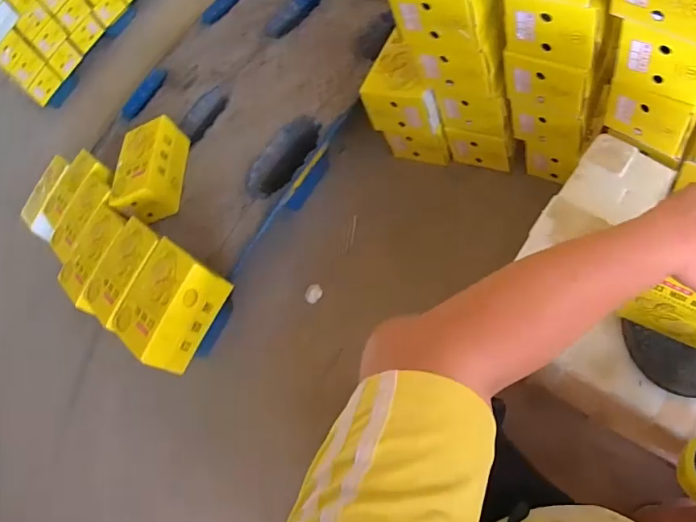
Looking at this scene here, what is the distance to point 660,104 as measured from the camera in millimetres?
655

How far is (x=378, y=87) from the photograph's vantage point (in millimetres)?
1023

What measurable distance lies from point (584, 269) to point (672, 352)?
399 millimetres

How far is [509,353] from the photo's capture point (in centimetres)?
32.7

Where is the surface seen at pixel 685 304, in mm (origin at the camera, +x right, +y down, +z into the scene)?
(411, 50, 503)

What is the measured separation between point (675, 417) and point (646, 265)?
0.378m

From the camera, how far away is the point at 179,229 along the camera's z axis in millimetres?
1256

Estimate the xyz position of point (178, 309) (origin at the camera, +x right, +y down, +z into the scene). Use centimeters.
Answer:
(-35.8, 9.1, 98.3)

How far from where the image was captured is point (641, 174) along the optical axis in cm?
74.6

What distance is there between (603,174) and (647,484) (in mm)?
591

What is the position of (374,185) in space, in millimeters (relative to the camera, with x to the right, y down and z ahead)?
(64, -188, 1238)

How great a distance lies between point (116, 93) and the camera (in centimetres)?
162.6

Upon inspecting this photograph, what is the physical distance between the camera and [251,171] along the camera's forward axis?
121.9 centimetres

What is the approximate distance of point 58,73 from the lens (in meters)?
1.808

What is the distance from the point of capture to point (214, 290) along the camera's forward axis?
3.428 ft
